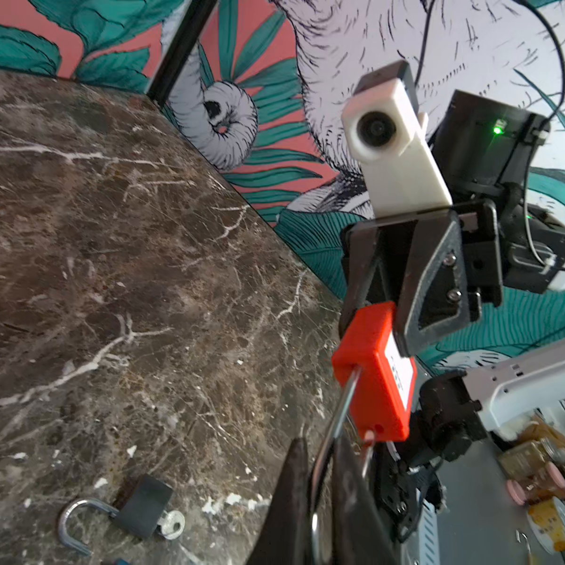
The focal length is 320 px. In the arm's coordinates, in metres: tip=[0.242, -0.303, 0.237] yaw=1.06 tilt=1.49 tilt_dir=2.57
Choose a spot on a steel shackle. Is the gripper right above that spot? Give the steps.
Steel shackle: pixel (343, 406)
Spot straight below the gripper: below the picture
Error right in the picture ≈ 0.005 m
Error up in the picture ≈ 0.012 m
Picture right, in the arm's axes = (cos(yaw), sin(yaw)) = (cos(1.06), sin(1.06)) = (0.489, 0.872)
Picture up, in the arm's axes = (-sin(yaw), cos(yaw)) = (-0.872, 0.489)
Move = error right × picture right + error up × picture up = 0.005 × (0.489, 0.872) + 0.012 × (-0.872, 0.489) = (-0.008, 0.010) m
Target = tip + move = (0.242, -0.303) + (-0.008, 0.010) = (0.234, -0.293) m
Distance to move = √((-0.008)² + 0.010²) = 0.013 m
Lined up (within 0.02 m)? 0.013 < 0.02, so yes
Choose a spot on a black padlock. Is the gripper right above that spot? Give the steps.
Black padlock: pixel (143, 506)
Spot straight below the gripper: below the picture
Error right in the picture ≈ 0.007 m
Error up in the picture ≈ 0.060 m
Picture right, in the arm's axes = (cos(yaw), sin(yaw)) = (cos(1.06), sin(1.06)) = (0.489, 0.872)
Picture up, in the arm's axes = (-sin(yaw), cos(yaw)) = (-0.872, 0.489)
Move = error right × picture right + error up × picture up = 0.007 × (0.489, 0.872) + 0.060 × (-0.872, 0.489) = (-0.049, 0.035) m
Target = tip + move = (0.242, -0.303) + (-0.049, 0.035) = (0.193, -0.268) m
Distance to move = √((-0.049)² + 0.035²) = 0.060 m
Lined up (within 0.02 m)? 0.060 ≥ 0.02, so no
